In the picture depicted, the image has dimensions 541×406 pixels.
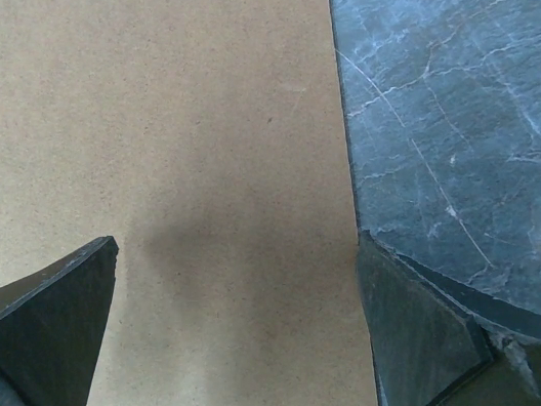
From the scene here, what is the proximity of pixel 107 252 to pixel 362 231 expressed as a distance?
0.278 feet

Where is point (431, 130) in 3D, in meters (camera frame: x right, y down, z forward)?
(0.053, -0.024, 0.149)

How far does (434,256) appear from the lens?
14.6 centimetres

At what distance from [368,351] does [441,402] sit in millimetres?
64

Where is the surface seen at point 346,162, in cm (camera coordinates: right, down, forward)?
(2.7, -1.4, 16.0)

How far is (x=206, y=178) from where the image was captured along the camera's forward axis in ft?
0.607

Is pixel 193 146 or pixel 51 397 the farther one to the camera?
pixel 193 146

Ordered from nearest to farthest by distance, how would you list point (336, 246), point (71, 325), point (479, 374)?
point (479, 374) → point (71, 325) → point (336, 246)

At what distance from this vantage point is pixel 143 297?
19.4 centimetres

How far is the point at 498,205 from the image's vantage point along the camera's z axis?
140 millimetres

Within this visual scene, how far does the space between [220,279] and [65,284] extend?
83mm

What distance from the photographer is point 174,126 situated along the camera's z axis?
0.193 metres

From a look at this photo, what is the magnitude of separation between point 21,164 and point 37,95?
0.126 ft

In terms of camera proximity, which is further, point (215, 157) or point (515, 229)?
point (215, 157)

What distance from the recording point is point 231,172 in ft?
0.591

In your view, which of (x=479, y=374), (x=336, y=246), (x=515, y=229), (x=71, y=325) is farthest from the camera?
(x=336, y=246)

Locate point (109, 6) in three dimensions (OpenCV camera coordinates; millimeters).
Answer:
(-81, -98, 214)

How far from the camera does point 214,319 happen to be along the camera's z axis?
17.9 cm

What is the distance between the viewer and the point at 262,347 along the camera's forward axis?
0.169 metres

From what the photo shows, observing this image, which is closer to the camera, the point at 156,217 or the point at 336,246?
the point at 336,246

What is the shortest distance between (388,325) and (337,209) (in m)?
0.052

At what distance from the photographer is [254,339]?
0.170 metres

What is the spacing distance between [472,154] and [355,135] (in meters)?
0.038
